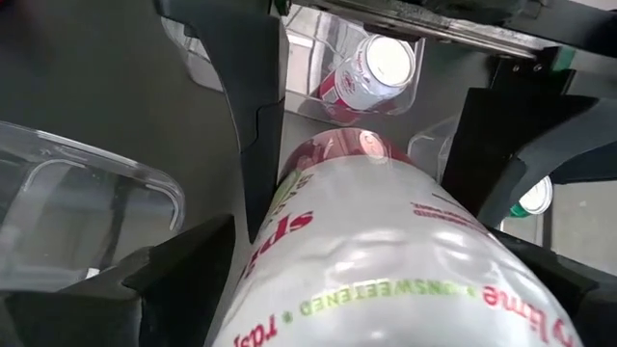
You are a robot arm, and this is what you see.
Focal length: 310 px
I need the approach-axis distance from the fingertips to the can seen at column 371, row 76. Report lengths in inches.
8.8in
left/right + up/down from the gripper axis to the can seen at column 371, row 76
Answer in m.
0.045m to the right and 0.038m up
